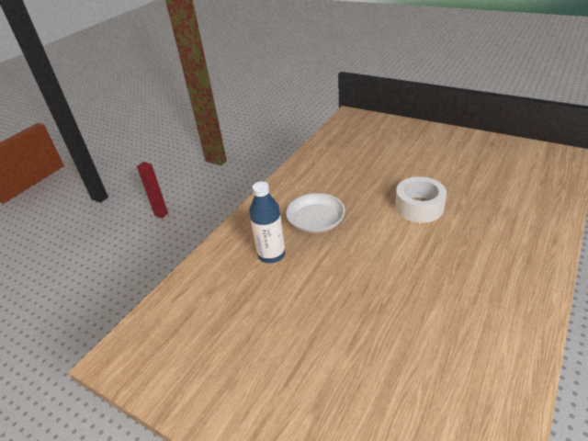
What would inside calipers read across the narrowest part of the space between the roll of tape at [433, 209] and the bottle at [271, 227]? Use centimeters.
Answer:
27.5
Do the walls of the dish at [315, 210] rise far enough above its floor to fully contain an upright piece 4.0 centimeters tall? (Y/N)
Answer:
N
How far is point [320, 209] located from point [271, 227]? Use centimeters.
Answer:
20.7
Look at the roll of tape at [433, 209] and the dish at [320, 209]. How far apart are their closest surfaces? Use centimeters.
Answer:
11.9
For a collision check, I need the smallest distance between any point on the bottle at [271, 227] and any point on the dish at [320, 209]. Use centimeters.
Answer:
4.6
